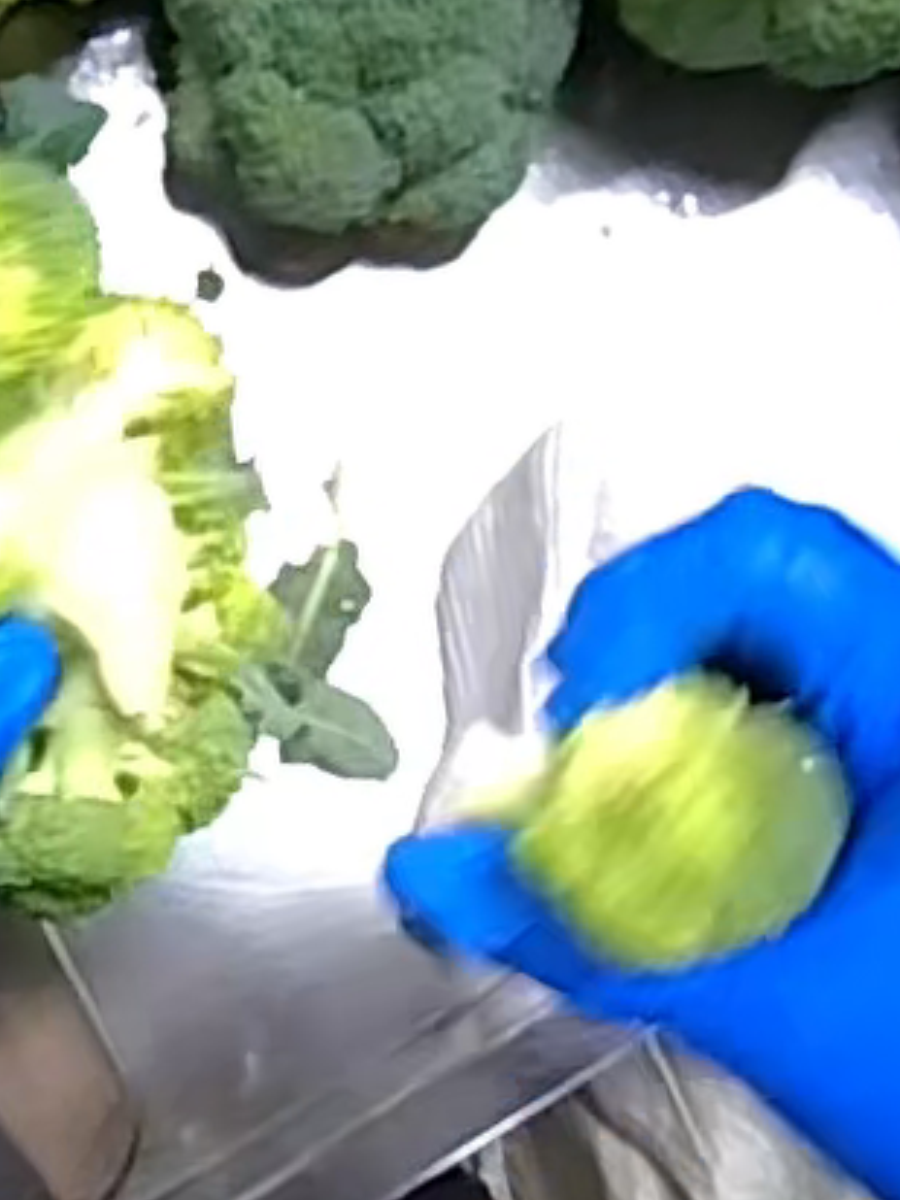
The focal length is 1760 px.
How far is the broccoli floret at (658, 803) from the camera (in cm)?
24.6
